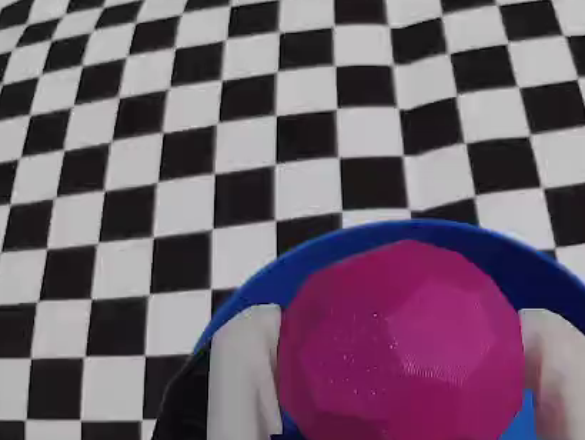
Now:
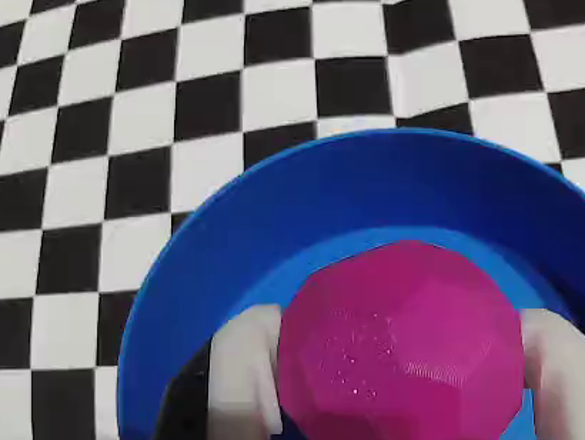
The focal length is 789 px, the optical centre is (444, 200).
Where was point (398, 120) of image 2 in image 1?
[413, 213]
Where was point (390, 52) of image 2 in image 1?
[406, 153]
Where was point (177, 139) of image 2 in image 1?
[215, 226]
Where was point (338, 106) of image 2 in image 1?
[360, 201]
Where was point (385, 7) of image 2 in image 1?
[402, 113]
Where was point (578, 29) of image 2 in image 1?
[573, 131]
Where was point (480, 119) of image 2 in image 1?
[484, 212]
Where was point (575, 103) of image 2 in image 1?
[569, 198]
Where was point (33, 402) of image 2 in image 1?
out of view
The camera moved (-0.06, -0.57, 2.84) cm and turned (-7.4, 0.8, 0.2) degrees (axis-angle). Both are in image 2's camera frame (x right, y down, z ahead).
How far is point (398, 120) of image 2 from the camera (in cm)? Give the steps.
Same point in image 1: (413, 213)
Lens distortion: small
Without the rotation = (413, 213) rotated by (7.4, -0.8, -0.2) degrees = (402, 111)
Shift in y = 111 − 120 = -9 px, too small to triangulate
Depth ≈ 20.5 cm
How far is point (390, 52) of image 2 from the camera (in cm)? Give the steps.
Same point in image 1: (406, 153)
Lens distortion: small
Without the rotation = (406, 153) rotated by (7.4, -0.8, -0.2) degrees = (394, 49)
Shift in x = 394 − 390 = 4 px, too small to triangulate
Depth ≈ 21.6 cm
